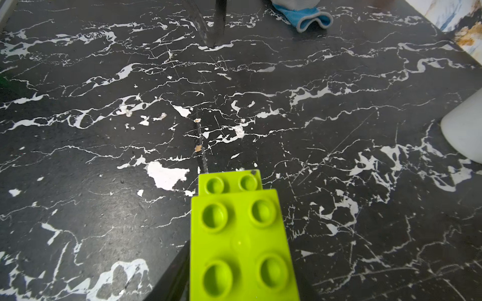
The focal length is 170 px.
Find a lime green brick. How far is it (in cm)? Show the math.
Position in the image: (241, 267)
Edge pixels: (191, 236), (286, 236)
Apparent span = 286 - 191 = 95 px
Physical span ≈ 4.0 cm
Distance = focal length × physical span / apparent span = 170 × 4.0 / 95 = 7.2 cm
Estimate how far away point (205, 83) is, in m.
0.217
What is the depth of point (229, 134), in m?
0.187
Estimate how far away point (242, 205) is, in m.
0.077
